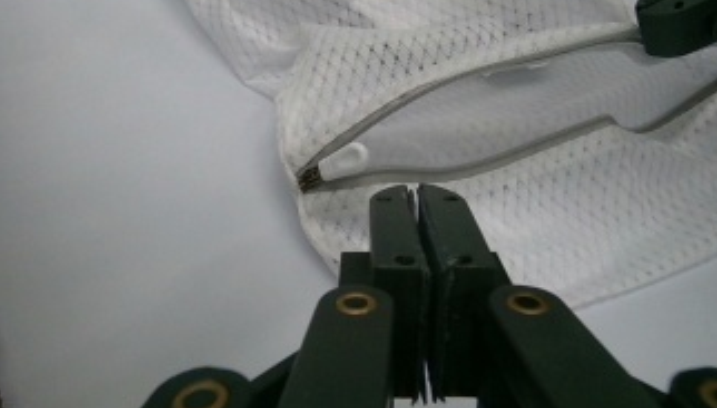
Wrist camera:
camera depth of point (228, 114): 219 millimetres
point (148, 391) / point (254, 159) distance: 98 millimetres
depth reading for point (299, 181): 181 millimetres
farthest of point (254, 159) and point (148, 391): point (254, 159)
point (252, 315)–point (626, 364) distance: 129 millimetres
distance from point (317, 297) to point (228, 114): 99 millimetres
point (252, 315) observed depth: 164 millimetres
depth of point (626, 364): 165 millimetres
